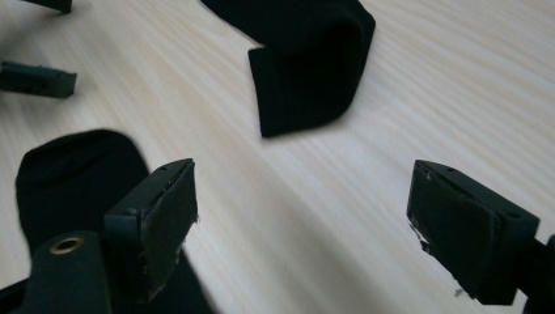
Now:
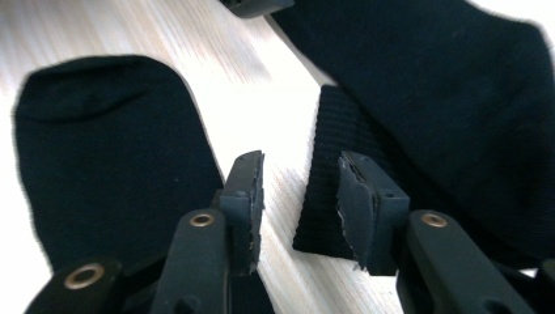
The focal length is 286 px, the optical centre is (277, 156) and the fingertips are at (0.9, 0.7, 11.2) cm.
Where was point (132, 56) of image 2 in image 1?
[95, 131]
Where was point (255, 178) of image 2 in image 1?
[163, 192]
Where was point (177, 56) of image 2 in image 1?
[129, 126]
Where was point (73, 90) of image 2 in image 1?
[57, 159]
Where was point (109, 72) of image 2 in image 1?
[80, 143]
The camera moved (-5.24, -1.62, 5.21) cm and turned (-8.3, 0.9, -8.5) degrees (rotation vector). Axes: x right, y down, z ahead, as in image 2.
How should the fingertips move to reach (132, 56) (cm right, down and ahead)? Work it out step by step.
Same point in image 1: (95, 131)
Lens distortion: small
Without the rotation = (95, 131) rotated by (8.3, -0.9, 8.5) degrees = (92, 60)
Disparity in x = 92 - 132 = -40 px
Pixels from centre = 92 - 277 = -185 px
Depth = (focal length × move right - pixels from centre × move ahead) / disparity = (286 × (-5.24) - (-185) × 5.21) / (-40) = (-1498.64 - (-963.85)) / (-40) = -534.79 / (-40) = 13.4 cm
Right of the camera = (x - centre x) × depth / focal length = (132 - 277) × 13.4 / 286 = -6.8 cm
Down from the camera = (y - centre y) × depth / focal length = (56 - 156) × 13.4 / 286 = -4.7 cm
From the fingertips = (right, down, depth) - fingertips = (-6.8, -4.7, 13.4) - (0.9, 0.7, 11.2) = (-7.7, -5.4, 2.2) cm
Between the fingers? no
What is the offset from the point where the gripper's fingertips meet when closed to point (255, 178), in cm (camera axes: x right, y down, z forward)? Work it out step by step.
Same point in image 1: (163, 192)
Lens distortion: small
Without the rotation = (163, 192) rotated by (8.3, -0.9, 8.5) degrees = (157, 133)
Disparity in x = 157 - 255 = -98 px
Pixels from centre = 157 - 277 = -120 px
Depth = (focal length × move right - pixels from centre × move ahead) / disparity = (286 × (-5.24) - (-120) × 5.21) / (-98) = (-1498.64 - (-625.2)) / (-98) = -873.44 / (-98) = 8.9 cm
Right of the camera = (x - centre x) × depth / focal length = (255 - 277) × 8.9 / 286 = -0.7 cm
Down from the camera = (y - centre y) × depth / focal length = (178 - 156) × 8.9 / 286 = 0.7 cm
From the fingertips = (right, down, depth) - fingertips = (-0.7, 0.7, 8.9) - (0.9, 0.7, 11.2) = (-1.6, 0.0, -2.3) cm
Between the fingers? yes
